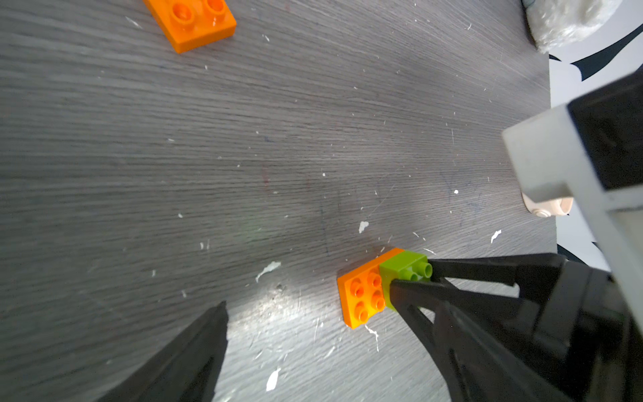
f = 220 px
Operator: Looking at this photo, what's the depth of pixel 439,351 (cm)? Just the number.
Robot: 9.4
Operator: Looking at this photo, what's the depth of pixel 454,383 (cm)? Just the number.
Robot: 8.3
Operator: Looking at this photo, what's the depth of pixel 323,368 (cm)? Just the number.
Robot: 14.9
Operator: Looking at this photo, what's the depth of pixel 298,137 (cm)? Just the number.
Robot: 14.3
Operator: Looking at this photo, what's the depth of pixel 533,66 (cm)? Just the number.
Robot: 41.9
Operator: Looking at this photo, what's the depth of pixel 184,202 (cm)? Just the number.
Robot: 10.8
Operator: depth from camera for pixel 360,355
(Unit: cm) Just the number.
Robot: 16.7
